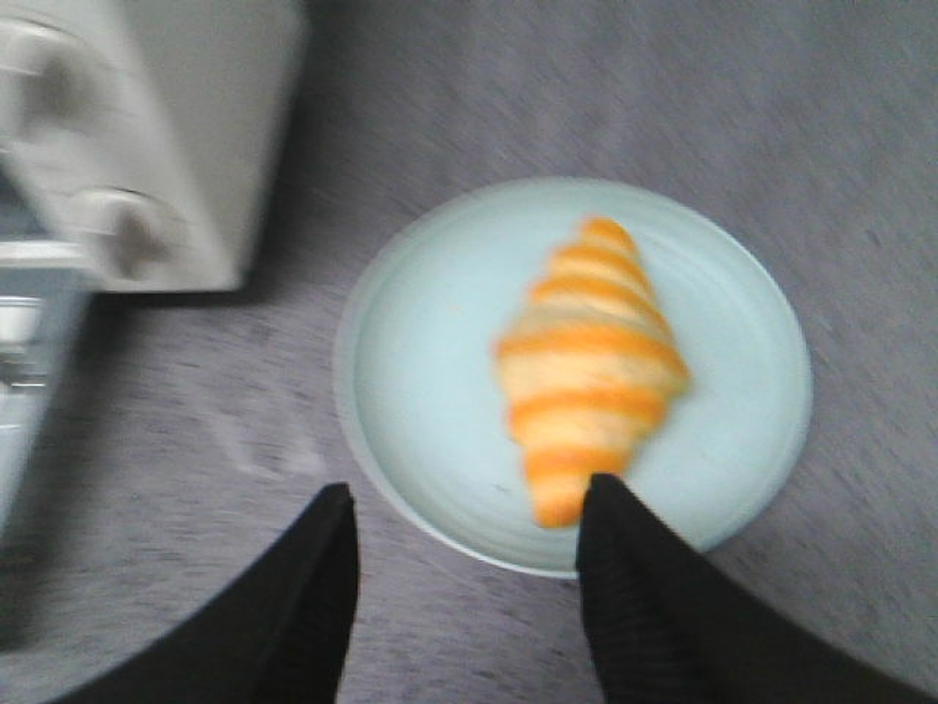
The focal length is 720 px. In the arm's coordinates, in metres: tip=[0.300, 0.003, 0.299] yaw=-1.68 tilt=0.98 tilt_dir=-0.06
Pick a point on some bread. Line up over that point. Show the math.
Bread: at (591, 365)
Where the gripper would land: below the picture
Offset right in the picture ≈ 0.039 m
Offset up in the picture ≈ 0.115 m
Picture right, in the arm's axes = (cos(yaw), sin(yaw)) = (cos(-1.68), sin(-1.68)) = (-0.109, -0.994)
Picture up, in the arm's axes = (-sin(yaw), cos(yaw)) = (0.994, -0.109)
Move = offset right · picture right + offset up · picture up = 0.039 · (-0.109, -0.994) + 0.115 · (0.994, -0.109) = (0.110, -0.051) m
Goal = tip + move = (0.300, 0.003) + (0.110, -0.051) = (0.410, -0.048) m
Distance to move = √(0.110² + (-0.051)²) = 0.121 m
Lined up before moving (within 0.02 m)? 0.121 ≥ 0.02, so no
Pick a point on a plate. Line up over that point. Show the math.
Plate: at (418, 396)
Where the gripper would land: below the picture
Offset right in the picture ≈ -0.037 m
Offset up in the picture ≈ 0.130 m
Picture right, in the arm's axes = (cos(yaw), sin(yaw)) = (cos(-1.68), sin(-1.68)) = (-0.109, -0.994)
Picture up, in the arm's axes = (-sin(yaw), cos(yaw)) = (0.994, -0.109)
Move = offset right · picture right + offset up · picture up = -0.037 · (-0.109, -0.994) + 0.130 · (0.994, -0.109) = (0.133, 0.023) m
Goal = tip + move = (0.300, 0.003) + (0.133, 0.023) = (0.433, 0.026) m
Distance to move = √(0.133² + 0.023²) = 0.135 m
Lined up before moving (within 0.02 m)? 0.135 ≥ 0.02, so no
